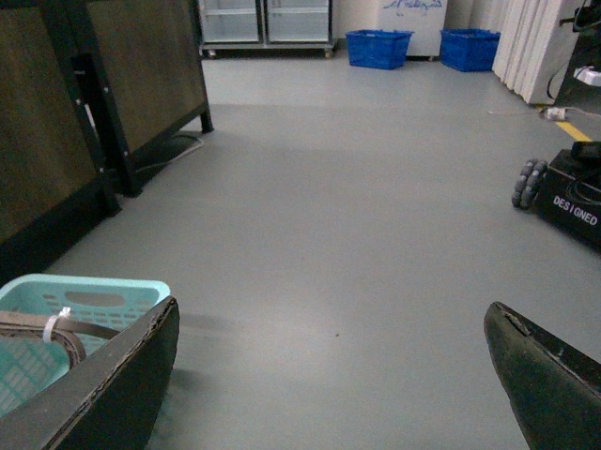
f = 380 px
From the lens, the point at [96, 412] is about 65 mm away.
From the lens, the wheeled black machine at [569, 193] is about 1030 mm away.
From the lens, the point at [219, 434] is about 610 mm away.
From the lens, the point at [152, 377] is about 83 mm away.
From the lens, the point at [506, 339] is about 89 mm away.
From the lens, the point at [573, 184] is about 1017 mm away.
